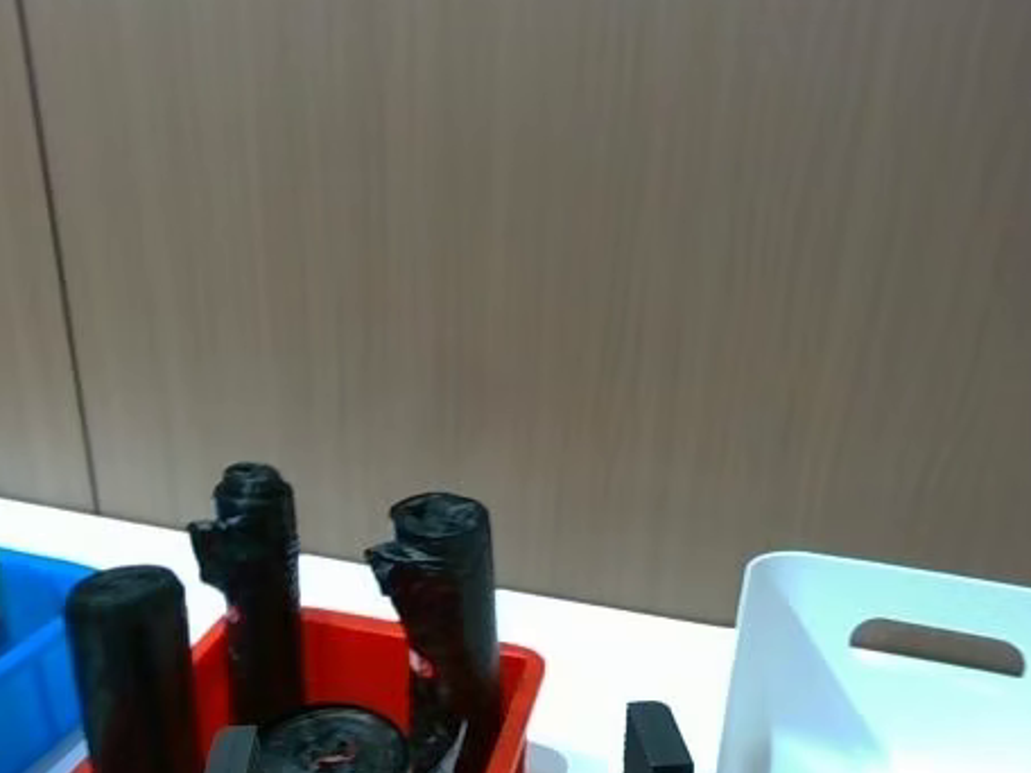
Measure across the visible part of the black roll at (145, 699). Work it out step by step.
Real size ≈ 4.0 cm
Endpoints: (82, 706), (192, 694)
Size in the image = √((192 − 82)² + (706 − 694)²) = 111 px
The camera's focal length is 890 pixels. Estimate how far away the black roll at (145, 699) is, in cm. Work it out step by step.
Distance from the camera = focal length × real size / size in the image = 890 × 4.0 / 111 = 32.1 cm
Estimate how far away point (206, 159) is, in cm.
61.6
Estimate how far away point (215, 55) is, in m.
0.59
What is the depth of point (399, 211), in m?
0.58
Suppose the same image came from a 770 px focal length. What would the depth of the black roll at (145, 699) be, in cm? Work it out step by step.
Distance from the camera = focal length × real size / size in the image = 770 × 4.0 / 111 = 27.7 cm
